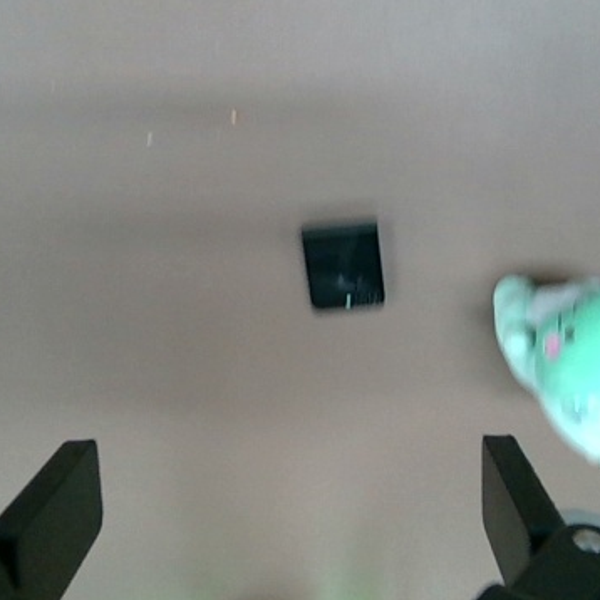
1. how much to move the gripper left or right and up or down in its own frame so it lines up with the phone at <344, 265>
right: 1.0 inches / down: 1.6 inches
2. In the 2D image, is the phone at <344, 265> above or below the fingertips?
above
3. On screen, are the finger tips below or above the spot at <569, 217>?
below
